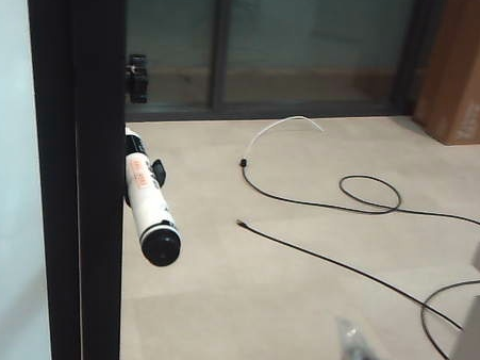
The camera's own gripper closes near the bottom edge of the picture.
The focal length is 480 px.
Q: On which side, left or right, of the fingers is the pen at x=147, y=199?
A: Left.
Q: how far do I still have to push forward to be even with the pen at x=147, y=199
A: 4.1 in.
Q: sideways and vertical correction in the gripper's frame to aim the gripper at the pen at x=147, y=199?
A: Left by 0.6 in, then down by 1.5 in.
